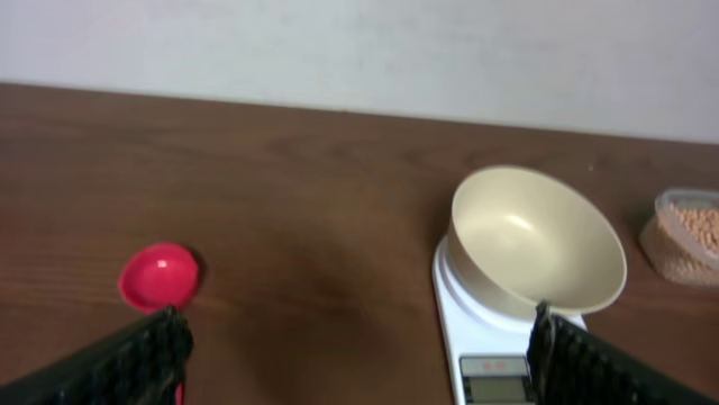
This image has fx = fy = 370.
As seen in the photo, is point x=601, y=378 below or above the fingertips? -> below
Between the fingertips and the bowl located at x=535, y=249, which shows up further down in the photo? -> the fingertips
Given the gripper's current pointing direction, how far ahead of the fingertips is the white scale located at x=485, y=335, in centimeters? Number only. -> 18.8
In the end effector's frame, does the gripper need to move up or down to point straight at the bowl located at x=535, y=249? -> down
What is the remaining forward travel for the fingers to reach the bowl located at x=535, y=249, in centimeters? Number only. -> 27.3
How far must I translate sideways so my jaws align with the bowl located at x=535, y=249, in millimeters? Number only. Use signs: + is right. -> 194
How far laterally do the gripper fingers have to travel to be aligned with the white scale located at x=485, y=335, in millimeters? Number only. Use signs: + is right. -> 119
